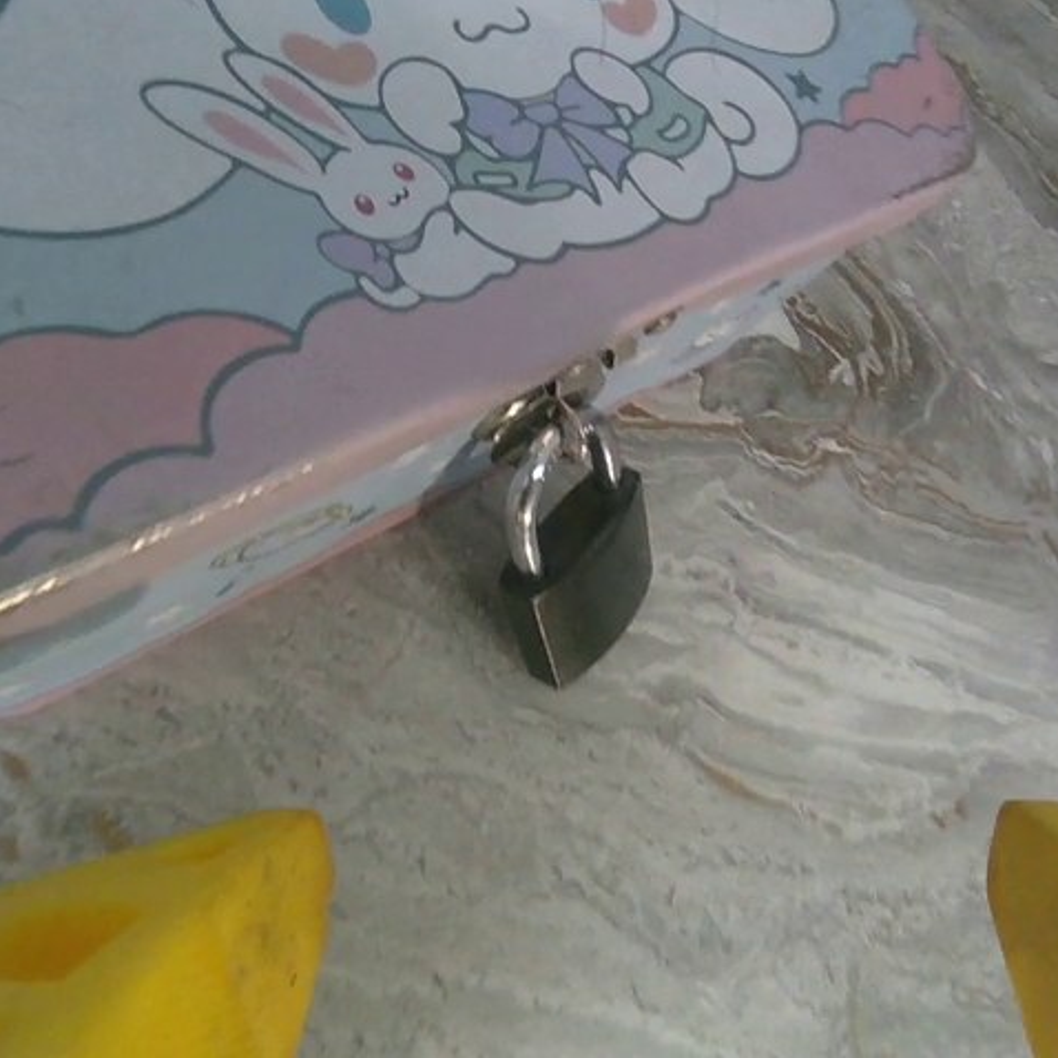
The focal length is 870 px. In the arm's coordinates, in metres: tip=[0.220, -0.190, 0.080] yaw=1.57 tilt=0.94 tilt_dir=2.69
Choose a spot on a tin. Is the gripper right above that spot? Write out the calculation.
Tin: at (257, 262)
Where the gripper would land: (460, 856)
Offset right in the picture ≈ -0.048 m
Offset up in the picture ≈ 0.053 m
Picture right, in the arm's axes = (cos(yaw), sin(yaw)) = (cos(1.57), sin(1.57)) = (0.001, 1.000)
Picture up, in the arm's axes = (-sin(yaw), cos(yaw)) = (-1.000, 0.001)
Move = offset right × picture right + offset up × picture up = -0.048 × (0.001, 1.000) + 0.053 × (-1.000, 0.001) = (-0.053, -0.048) m
Target = tip + move = (0.220, -0.190) + (-0.053, -0.048) = (0.167, -0.238) m
Length of the move = √((-0.053)² + (-0.048)²) = 0.072 m
Lined up (within 0.02 m)? 0.072 ≥ 0.02, so no
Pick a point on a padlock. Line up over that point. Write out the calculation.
Padlock: at (578, 576)
Where the gripper would land: (460, 856)
Offset right in the picture ≈ 0.007 m
Offset up in the picture ≈ 0.043 m
Picture right, in the arm's axes = (cos(yaw), sin(yaw)) = (cos(1.57), sin(1.57)) = (0.001, 1.000)
Picture up, in the arm's axes = (-sin(yaw), cos(yaw)) = (-1.000, 0.001)
Move = offset right × picture right + offset up × picture up = 0.007 × (0.001, 1.000) + 0.043 × (-1.000, 0.001) = (-0.043, 0.007) m
Target = tip + move = (0.220, -0.190) + (-0.043, 0.007) = (0.177, -0.183) m
Length of the move = √((-0.043)² + 0.007²) = 0.044 m
Lined up before the move (within 0.02 m)? 0.044 ≥ 0.02, so no
